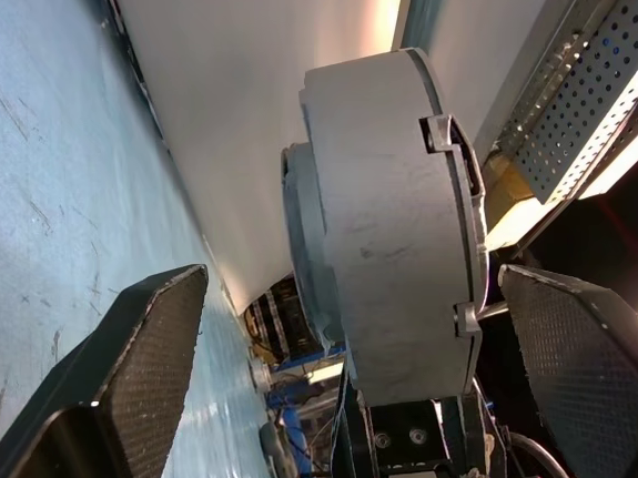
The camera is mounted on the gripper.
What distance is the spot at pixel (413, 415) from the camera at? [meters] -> 0.172 meters
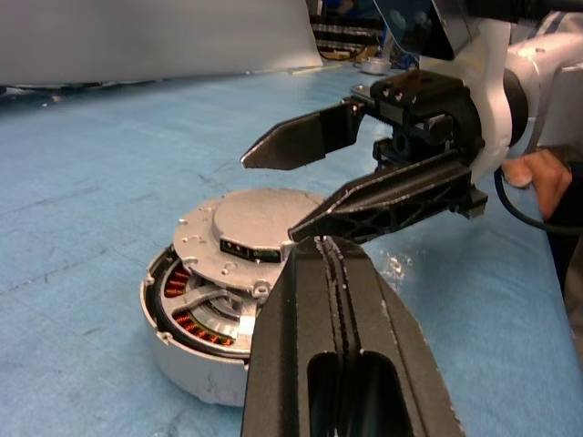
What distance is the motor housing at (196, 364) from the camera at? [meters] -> 0.122 meters
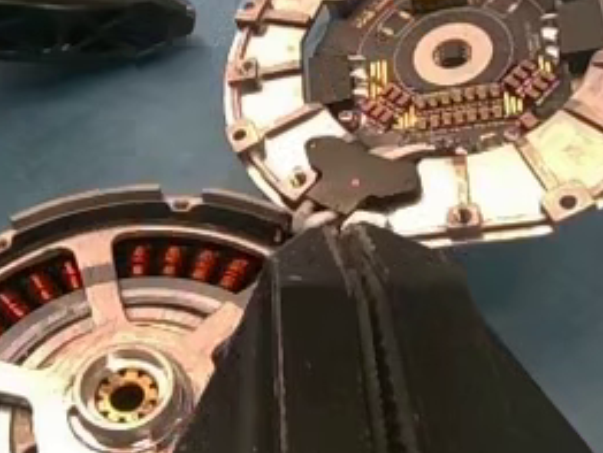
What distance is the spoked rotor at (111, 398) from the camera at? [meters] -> 0.149 meters
